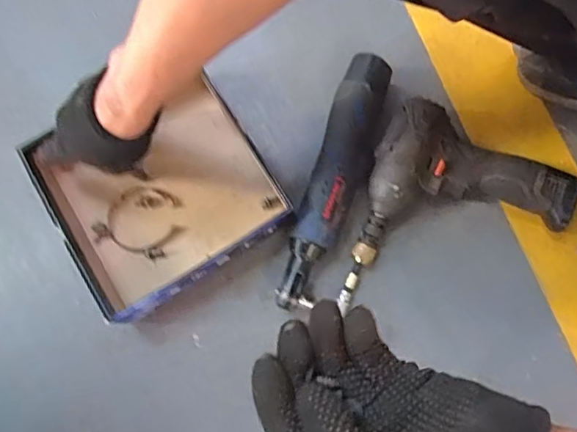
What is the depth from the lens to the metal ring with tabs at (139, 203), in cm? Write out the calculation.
Edge pixels: (167, 189), (122, 251)
Actual span parallel to the image plane ≈ 8.1 cm
Apparent span = √((167 − 122)² + (251 − 189)²) = 77 px
Focal length ≈ 540 px
Distance from the camera = focal length × actual span ÷ apparent span = 540 × 8.1 ÷ 77 = 56.8 cm
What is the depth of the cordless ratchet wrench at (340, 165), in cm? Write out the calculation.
Edge pixels: (377, 56), (297, 309)
Actual span parallel to the image plane ≈ 28.0 cm
Apparent span = √((377 − 297)² + (309 − 56)²) = 265 px
Distance from the camera = focal length × actual span ÷ apparent span = 540 × 28.0 ÷ 265 = 57.1 cm
